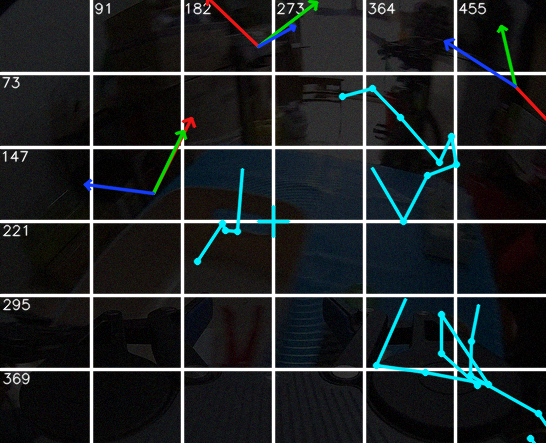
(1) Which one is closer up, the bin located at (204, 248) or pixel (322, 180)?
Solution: The bin located at (204, 248).
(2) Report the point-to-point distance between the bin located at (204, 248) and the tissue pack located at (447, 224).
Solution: 37.8 cm.
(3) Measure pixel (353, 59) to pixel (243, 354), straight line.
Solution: 318.6 cm.
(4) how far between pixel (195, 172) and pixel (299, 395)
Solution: 59.8 cm.
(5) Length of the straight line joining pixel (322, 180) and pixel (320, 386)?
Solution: 50.3 cm.
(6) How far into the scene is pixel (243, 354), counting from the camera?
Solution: 27.2 cm.
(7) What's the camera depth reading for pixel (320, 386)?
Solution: 5.2 cm.
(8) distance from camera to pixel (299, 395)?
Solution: 5.0 cm.
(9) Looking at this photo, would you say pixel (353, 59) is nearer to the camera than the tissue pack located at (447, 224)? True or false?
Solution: False.
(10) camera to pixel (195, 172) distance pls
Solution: 58.1 cm.
